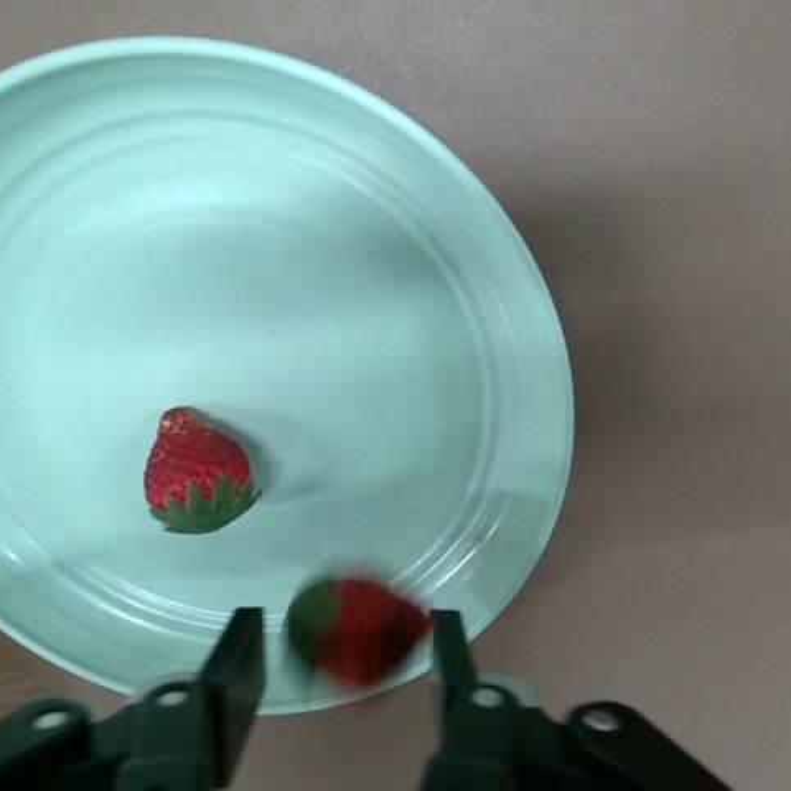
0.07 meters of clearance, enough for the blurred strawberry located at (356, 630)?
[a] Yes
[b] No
a

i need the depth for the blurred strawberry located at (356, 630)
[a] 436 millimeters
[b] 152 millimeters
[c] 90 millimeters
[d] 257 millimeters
b

